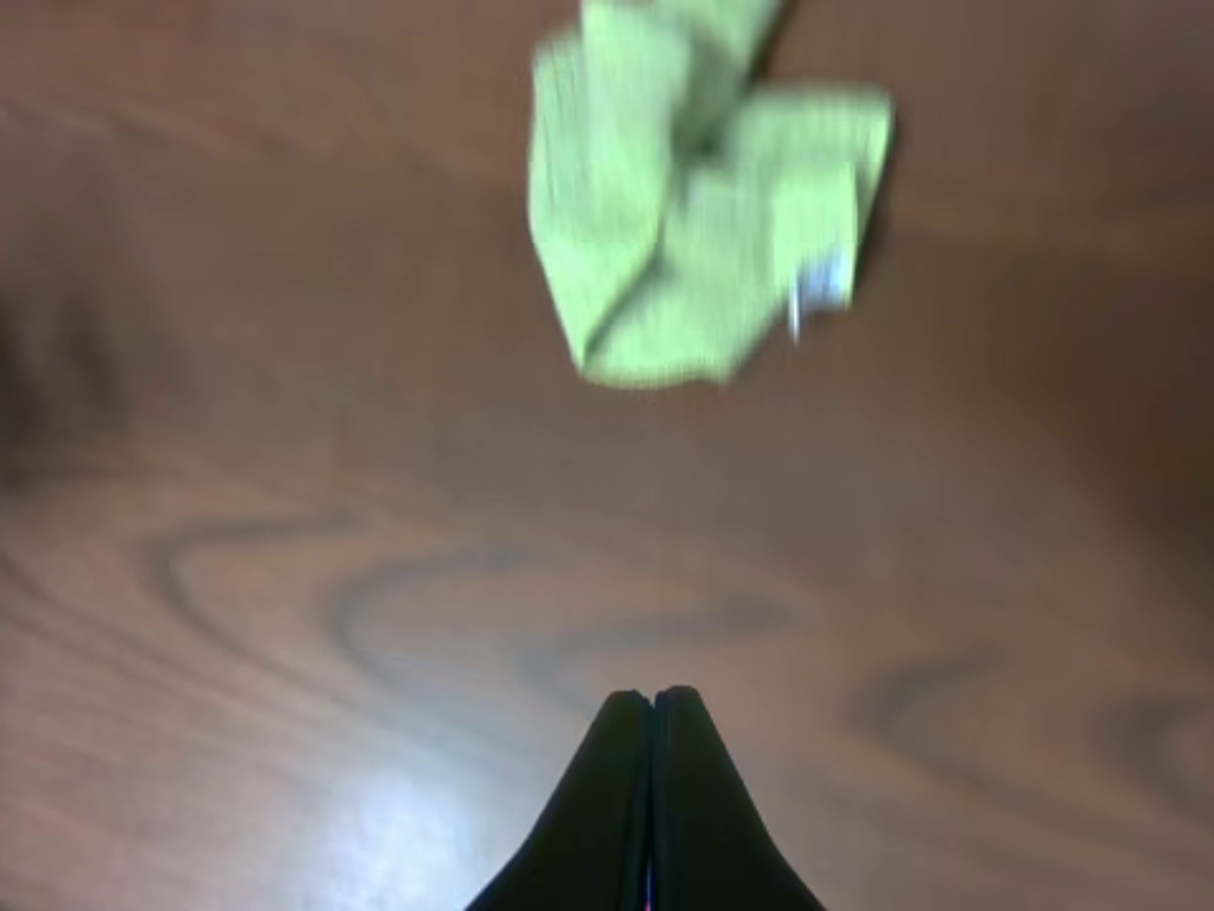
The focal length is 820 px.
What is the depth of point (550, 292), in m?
0.390
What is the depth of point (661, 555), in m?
0.352
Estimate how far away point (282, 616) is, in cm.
37.0
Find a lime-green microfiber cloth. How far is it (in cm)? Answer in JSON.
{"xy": [701, 173], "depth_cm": 35.1}
